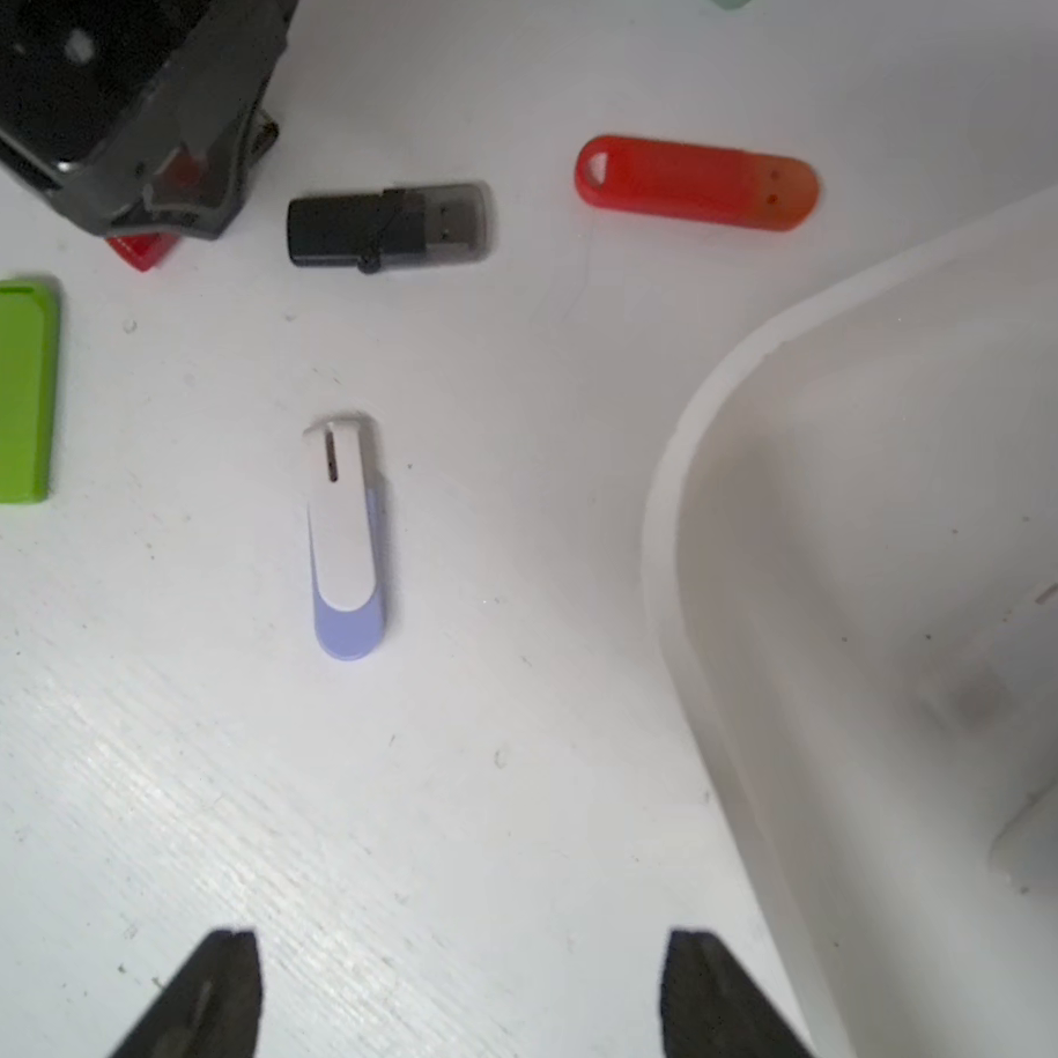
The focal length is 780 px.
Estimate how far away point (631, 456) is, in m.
0.21
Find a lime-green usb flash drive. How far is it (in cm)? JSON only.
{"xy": [19, 325], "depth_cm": 21.2}
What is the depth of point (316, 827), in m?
0.21
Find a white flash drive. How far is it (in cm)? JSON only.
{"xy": [342, 503], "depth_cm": 20.8}
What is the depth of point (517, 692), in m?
0.21
